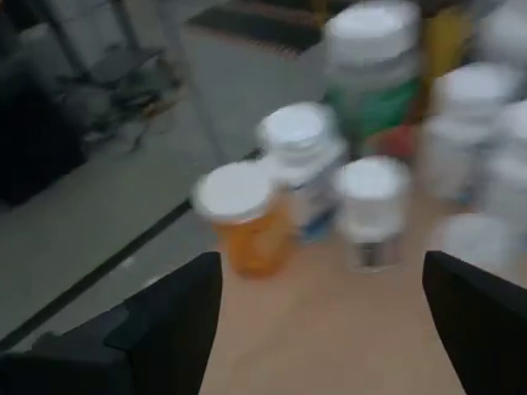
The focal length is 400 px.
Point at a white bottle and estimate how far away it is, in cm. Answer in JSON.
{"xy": [303, 160], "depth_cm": 22.7}
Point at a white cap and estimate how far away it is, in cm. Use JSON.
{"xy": [373, 28], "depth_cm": 23.4}
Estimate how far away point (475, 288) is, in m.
0.08
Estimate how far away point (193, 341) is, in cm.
8.4
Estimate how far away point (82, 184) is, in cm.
204.3
